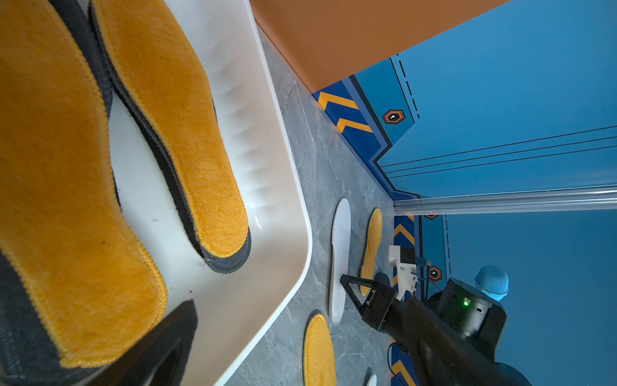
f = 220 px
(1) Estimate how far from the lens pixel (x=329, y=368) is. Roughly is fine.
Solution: 0.36 metres
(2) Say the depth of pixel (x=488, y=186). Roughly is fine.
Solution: 0.63 metres
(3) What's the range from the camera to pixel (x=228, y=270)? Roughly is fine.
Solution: 0.22 metres
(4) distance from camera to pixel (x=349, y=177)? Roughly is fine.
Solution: 0.52 metres
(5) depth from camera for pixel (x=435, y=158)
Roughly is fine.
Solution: 0.56 metres
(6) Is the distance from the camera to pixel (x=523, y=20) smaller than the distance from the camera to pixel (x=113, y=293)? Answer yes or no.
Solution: no
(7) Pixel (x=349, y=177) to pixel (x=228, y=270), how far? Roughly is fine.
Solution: 0.37 metres
